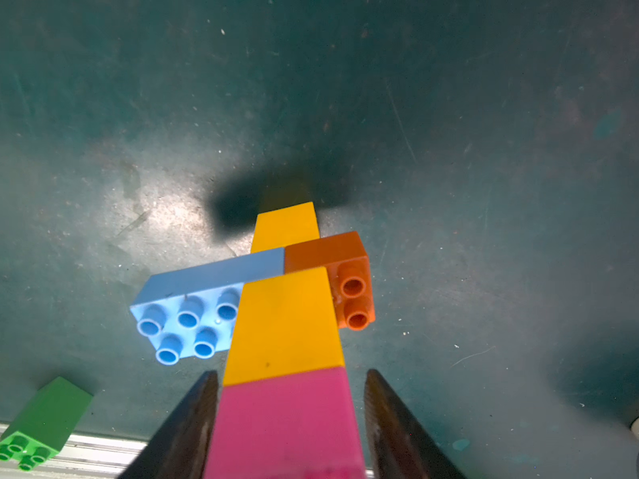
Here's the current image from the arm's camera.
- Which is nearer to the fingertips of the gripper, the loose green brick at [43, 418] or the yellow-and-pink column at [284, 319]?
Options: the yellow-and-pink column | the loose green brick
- the yellow-and-pink column
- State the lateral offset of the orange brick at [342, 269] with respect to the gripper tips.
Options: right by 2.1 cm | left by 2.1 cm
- right by 2.1 cm
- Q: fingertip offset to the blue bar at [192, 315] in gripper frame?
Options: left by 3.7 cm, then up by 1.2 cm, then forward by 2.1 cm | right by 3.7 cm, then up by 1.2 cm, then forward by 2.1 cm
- left by 3.7 cm, then up by 1.2 cm, then forward by 2.1 cm
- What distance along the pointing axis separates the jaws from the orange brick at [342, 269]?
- 2.1 cm
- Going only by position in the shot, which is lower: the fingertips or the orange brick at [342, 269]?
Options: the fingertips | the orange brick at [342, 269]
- the fingertips
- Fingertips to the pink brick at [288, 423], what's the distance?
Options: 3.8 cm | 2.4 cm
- 3.8 cm
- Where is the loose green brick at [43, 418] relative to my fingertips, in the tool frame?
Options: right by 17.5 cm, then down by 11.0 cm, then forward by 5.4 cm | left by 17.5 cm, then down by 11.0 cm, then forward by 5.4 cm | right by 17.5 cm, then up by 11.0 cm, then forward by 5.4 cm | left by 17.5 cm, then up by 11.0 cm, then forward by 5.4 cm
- left by 17.5 cm, then down by 11.0 cm, then forward by 5.4 cm
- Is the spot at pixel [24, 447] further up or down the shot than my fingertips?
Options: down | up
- down
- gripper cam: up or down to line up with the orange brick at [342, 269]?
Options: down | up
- up
